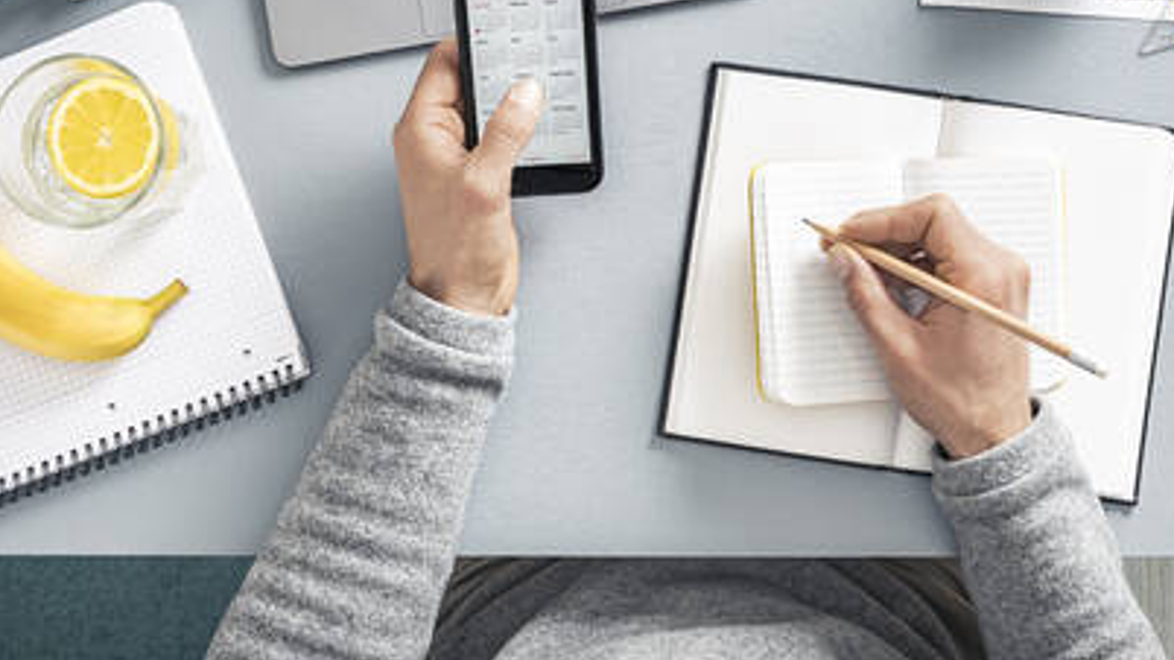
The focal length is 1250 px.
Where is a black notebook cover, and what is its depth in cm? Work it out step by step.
Pixel: (915, 91)
Edge pixels: (687, 249), (1172, 249)
Size in pixels = 1172 - 687 = 485 px
Physical size ≈ 28.5 cm
Distance from the camera = focal length · physical size / size in pixels = 1250 · 28.5 / 485 = 73.5 cm
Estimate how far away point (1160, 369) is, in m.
0.736
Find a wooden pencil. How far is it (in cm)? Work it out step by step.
Pixel: (959, 299)
Edge pixels: (804, 220), (1105, 372)
Size in pixels = √((1105 - 804)² + (372 - 220)²) = 337 px
Physical size ≈ 18.3 cm
Distance from the camera = focal length · physical size / size in pixels = 1250 · 18.3 / 337 = 67.9 cm
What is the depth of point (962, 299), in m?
0.670
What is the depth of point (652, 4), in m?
0.728
